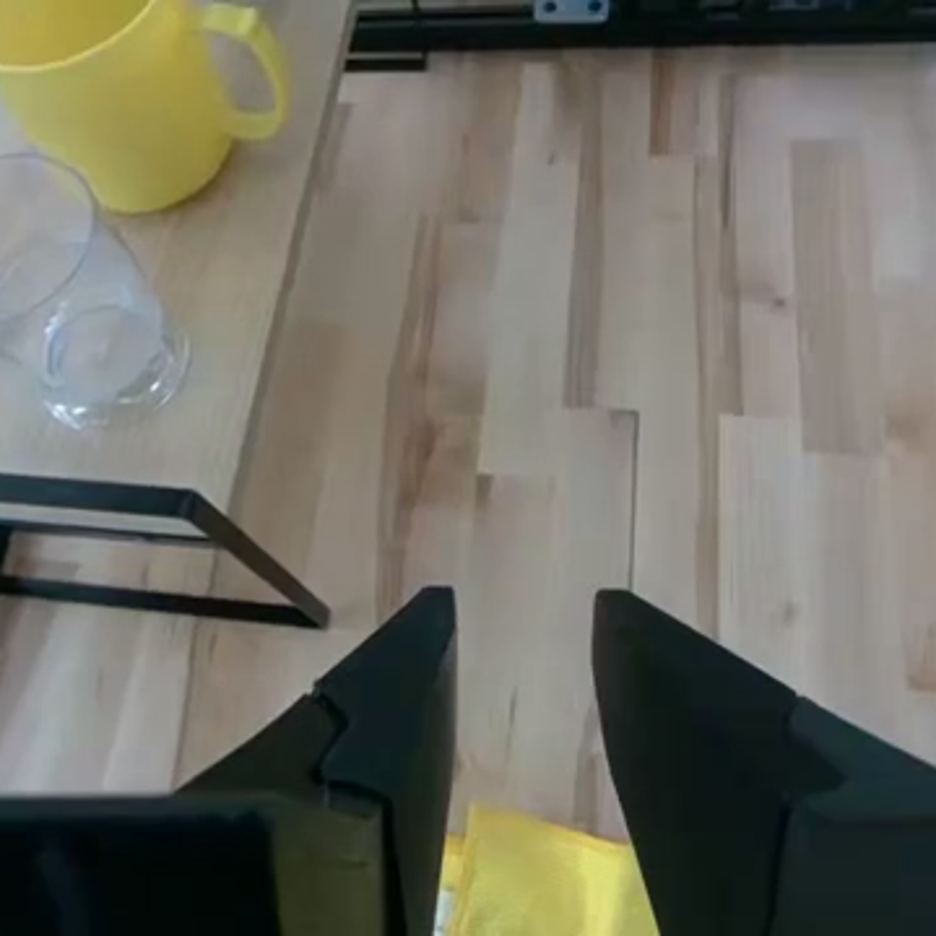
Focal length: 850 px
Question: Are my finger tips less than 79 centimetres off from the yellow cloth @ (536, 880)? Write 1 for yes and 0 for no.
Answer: 1

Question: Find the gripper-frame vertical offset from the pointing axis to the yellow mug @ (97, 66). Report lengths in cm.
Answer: The up/down offset of the yellow mug @ (97, 66) from the tool axis, in the gripper's own frame, is 9.1 centimetres up.

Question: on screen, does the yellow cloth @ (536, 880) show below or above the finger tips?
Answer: The yellow cloth @ (536, 880) appears below the finger tips in the photo.

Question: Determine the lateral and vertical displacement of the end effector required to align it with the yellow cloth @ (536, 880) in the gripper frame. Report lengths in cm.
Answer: To line the gripper up with the yellow cloth @ (536, 880) in its own frame, it should move 2.9 centimetres right and 24.9 centimetres down.

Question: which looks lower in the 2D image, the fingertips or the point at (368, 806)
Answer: The point at (368, 806) is lower in the 2D image.

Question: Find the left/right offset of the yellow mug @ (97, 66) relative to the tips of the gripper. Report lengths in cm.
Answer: Centering the tool tip on the yellow mug @ (97, 66) calls for a sideways translation of 13.7 centimetres left.

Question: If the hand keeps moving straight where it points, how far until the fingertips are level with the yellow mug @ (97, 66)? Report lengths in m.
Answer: The remaining forward travel before the fingers are even with the yellow mug @ (97, 66) is 0.234 metres.

